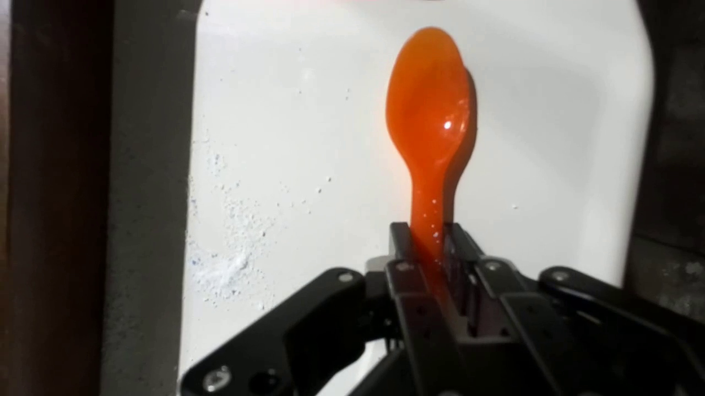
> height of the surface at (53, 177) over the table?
0.033 meters.
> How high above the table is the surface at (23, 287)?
0.045 meters.
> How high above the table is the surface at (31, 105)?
0.044 meters.
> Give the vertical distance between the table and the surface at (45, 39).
0.039 meters.
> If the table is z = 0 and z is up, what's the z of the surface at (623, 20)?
0.000 meters.
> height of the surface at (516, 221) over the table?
0.000 meters.
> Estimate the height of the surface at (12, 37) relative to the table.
0.052 meters.
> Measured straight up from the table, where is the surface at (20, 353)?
0.045 meters.
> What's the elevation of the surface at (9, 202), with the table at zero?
0.051 meters.
